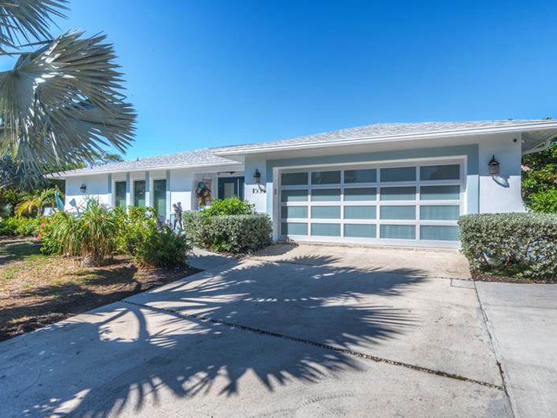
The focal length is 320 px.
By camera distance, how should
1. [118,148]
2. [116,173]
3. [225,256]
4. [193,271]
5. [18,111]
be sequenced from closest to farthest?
[18,111]
[118,148]
[193,271]
[225,256]
[116,173]

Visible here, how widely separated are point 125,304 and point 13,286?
2.59 metres

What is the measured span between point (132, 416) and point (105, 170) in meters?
14.9

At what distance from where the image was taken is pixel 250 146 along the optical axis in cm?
983

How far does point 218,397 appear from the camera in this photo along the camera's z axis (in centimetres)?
230

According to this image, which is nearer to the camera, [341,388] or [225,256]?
[341,388]

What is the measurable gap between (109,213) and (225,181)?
621 cm

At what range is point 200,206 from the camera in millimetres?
12969

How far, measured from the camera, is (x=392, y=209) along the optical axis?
342 inches

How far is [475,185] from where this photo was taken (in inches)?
300

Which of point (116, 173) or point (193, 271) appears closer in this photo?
point (193, 271)

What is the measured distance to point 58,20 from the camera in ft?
15.5

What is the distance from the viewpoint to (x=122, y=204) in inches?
595

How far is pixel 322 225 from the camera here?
31.1 ft

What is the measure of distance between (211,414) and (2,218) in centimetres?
1638

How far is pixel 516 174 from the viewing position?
7284 millimetres

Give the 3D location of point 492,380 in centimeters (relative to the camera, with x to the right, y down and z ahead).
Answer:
(165, 132, 249)

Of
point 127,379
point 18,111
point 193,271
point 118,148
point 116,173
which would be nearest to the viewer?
point 127,379

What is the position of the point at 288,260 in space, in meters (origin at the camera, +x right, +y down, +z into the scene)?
(0.21, 1.20, 7.48)

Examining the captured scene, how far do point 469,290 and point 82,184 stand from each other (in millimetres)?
16903

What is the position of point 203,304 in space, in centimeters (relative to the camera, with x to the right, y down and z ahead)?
(-105, 132, 448)

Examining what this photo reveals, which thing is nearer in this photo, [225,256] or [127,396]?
[127,396]

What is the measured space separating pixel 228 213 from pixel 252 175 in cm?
165
